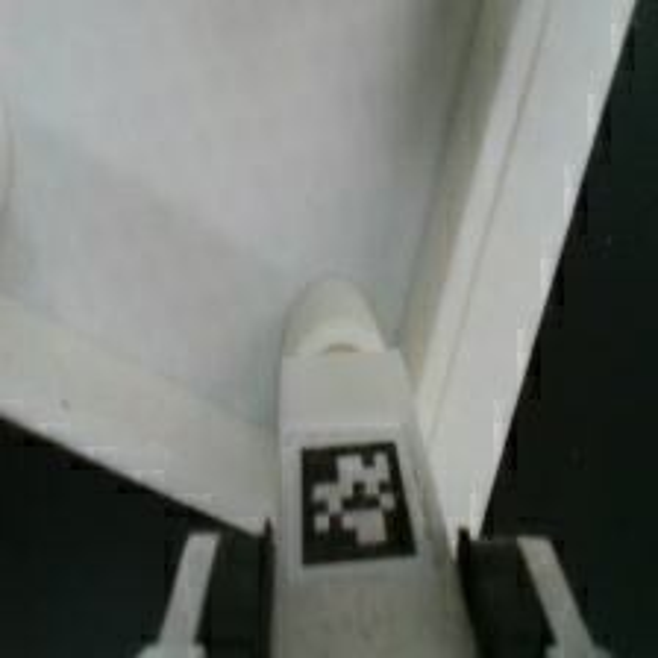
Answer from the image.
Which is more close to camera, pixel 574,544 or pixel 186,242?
pixel 186,242
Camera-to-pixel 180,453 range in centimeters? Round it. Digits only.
13
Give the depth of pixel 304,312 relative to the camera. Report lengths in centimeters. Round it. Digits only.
14
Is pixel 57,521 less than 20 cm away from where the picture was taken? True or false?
True.
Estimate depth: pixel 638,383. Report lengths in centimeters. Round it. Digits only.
17
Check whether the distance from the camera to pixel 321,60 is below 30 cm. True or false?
True.
